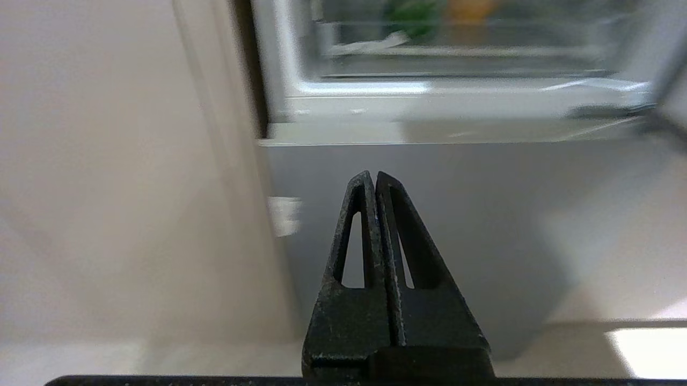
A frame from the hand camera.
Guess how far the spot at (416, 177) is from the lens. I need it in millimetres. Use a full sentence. The z-distance from the camera to the spot at (416, 177) is 508 millimetres.
